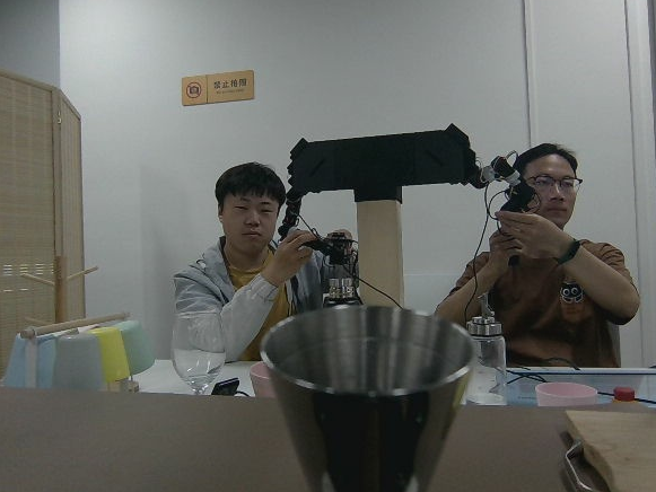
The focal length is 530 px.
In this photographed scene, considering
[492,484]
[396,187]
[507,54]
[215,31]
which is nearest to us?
[492,484]

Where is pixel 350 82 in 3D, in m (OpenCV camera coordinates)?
(0.110, -0.800, 2.571)

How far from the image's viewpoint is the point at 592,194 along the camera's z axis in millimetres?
2294

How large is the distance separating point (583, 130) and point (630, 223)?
45.3 centimetres

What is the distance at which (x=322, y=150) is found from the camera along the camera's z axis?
1.247 metres

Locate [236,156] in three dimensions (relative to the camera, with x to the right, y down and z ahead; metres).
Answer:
(-0.471, -0.463, 2.699)

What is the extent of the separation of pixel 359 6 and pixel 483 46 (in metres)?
0.635

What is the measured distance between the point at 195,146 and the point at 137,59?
0.602 m

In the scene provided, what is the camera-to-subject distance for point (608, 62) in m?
2.291

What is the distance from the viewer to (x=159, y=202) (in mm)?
2792

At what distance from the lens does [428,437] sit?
16.9 cm

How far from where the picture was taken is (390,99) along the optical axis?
8.284ft

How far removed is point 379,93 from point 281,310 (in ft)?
4.586

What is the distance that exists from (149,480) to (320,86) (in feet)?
7.896

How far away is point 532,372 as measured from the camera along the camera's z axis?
1005 millimetres

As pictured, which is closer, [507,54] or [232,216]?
[232,216]

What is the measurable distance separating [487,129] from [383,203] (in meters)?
1.419

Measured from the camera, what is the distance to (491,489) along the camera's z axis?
1.224 ft

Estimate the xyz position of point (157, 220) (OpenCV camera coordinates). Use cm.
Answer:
(-90.9, -13.6, 279.3)

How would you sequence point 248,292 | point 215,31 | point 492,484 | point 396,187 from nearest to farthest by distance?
point 492,484, point 396,187, point 248,292, point 215,31

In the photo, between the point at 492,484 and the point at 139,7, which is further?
the point at 139,7

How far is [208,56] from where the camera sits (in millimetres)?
2740

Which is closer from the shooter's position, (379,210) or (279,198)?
(379,210)
